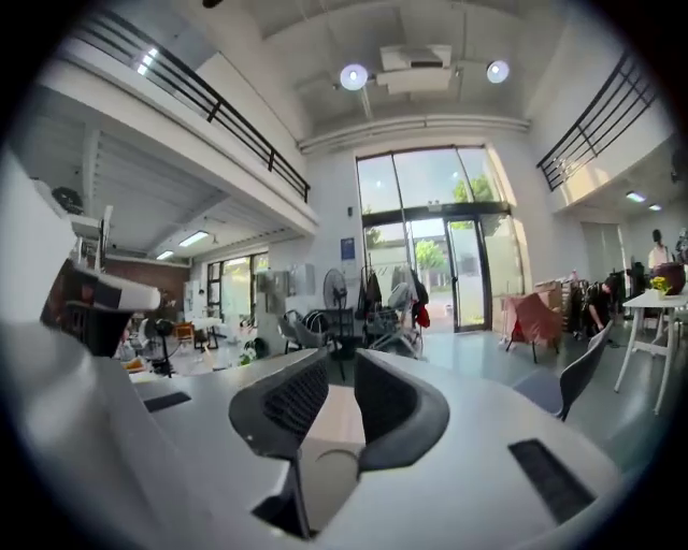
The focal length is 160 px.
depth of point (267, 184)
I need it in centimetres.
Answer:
202.8 centimetres from the camera.
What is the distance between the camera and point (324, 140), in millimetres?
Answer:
Depth: 3333 millimetres.
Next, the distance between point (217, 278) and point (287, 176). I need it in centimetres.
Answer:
I'd say 439.6 centimetres.
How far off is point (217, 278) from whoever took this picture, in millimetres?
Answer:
4916 millimetres from the camera.
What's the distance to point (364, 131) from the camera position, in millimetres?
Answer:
It's about 3082 millimetres away.
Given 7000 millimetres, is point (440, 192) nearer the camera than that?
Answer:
Yes
